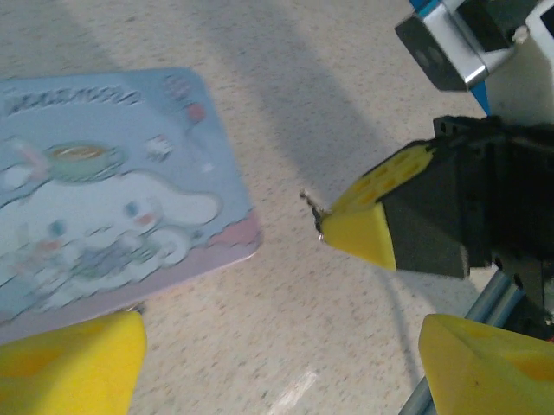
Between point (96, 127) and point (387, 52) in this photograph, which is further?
point (387, 52)

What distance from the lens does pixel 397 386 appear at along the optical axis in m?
0.300

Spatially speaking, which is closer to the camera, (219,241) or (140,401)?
(219,241)

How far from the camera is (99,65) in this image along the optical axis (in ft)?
0.885

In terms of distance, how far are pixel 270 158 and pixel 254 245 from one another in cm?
13.0

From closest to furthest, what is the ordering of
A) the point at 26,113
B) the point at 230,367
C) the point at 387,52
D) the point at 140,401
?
the point at 26,113, the point at 140,401, the point at 230,367, the point at 387,52

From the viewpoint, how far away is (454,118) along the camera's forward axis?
18.8 centimetres

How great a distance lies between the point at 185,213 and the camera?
190 mm

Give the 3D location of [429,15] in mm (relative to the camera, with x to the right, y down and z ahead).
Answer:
(62, -77, 135)

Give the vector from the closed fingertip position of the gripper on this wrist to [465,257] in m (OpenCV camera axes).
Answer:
(0.085, -0.011, 0.060)

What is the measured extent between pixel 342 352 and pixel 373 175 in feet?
0.578

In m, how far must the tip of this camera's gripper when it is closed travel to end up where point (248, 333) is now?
0.179

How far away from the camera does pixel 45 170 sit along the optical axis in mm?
165

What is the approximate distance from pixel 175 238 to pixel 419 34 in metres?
0.154

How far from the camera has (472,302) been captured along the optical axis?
36.9 cm

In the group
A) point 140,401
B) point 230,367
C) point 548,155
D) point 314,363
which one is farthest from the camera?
point 314,363

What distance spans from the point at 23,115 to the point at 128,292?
104mm

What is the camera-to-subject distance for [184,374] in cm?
23.3

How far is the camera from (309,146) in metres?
0.335

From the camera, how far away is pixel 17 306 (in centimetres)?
14.6

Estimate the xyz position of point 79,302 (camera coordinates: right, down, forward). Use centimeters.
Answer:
(-9.3, 4.5, 15.6)

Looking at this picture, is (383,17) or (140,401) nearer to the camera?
(140,401)

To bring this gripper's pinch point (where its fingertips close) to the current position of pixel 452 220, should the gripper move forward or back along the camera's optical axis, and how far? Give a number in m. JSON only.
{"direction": "forward", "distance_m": 0.053}

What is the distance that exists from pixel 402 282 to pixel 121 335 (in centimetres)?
30.5

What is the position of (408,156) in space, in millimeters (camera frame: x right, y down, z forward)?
(67, -26, 171)

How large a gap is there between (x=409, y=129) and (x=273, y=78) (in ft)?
0.597

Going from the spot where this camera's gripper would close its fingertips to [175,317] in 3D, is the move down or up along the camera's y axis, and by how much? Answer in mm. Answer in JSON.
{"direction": "down", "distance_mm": 45}
